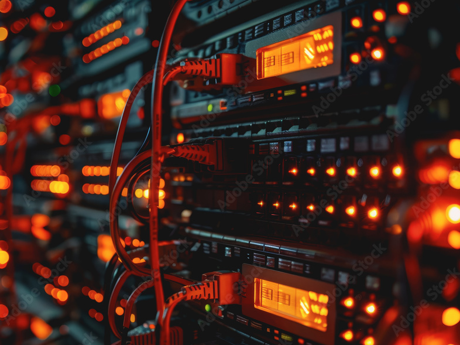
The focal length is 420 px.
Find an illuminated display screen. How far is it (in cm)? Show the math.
Pixel: (292, 303)
Endpoints: (254, 290), (327, 316)
Size in the image = √((327 − 254)² + (316 − 290)²) = 77 px
Actual size ≈ 3.9 cm
Distance from the camera = focal length × actual size / size in the image = 420 × 3.9 / 77 = 21.3 cm
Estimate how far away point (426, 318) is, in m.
0.174
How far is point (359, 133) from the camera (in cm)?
19.0
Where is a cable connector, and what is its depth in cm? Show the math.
Pixel: (212, 72)
Endpoints: (175, 77), (241, 67)
Size in the image = √((241 − 175)² + (77 − 67)²) = 67 px
Actual size ≈ 3.8 cm
Distance from the camera = focal length × actual size / size in the image = 420 × 3.8 / 67 = 23.8 cm
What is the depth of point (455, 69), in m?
0.172
